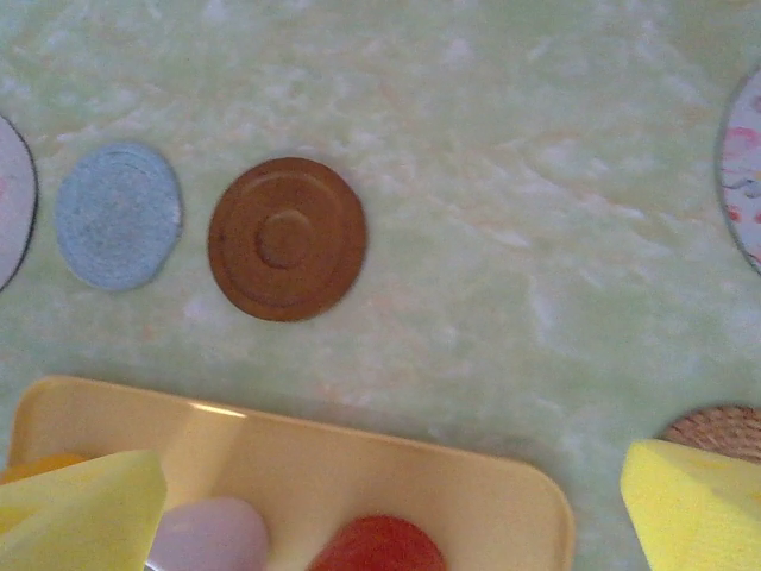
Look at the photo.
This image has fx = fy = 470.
Query: If the camera pans right, will the brown coaster at <728, 431> drift toward the middle of the frame? Return JSON.
Result: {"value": "yes"}
Query: Would you be wrong to say the brown coaster at <728, 431> is in neither the centre nor the left of the picture? Return JSON.
Result: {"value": "no"}
